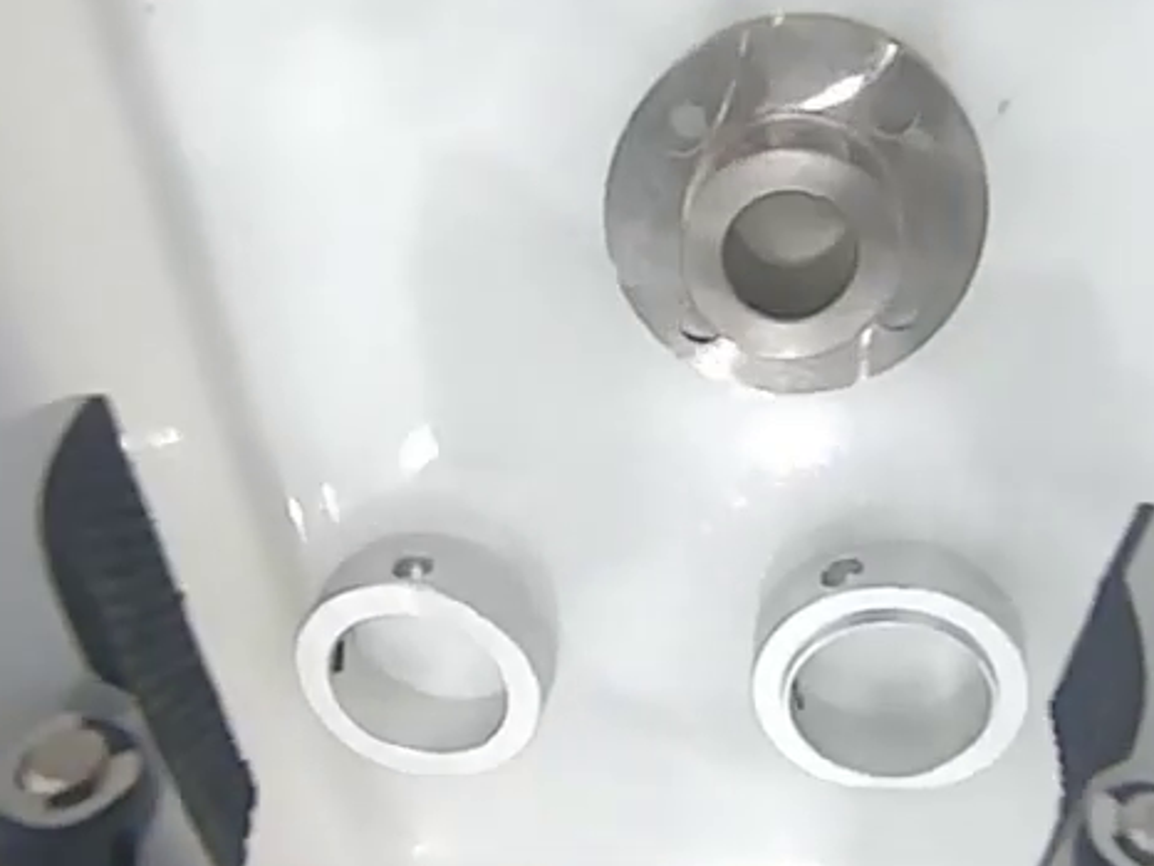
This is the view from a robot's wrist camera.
| grip width for the round metal hub at (793,206) | 5.5 cm |
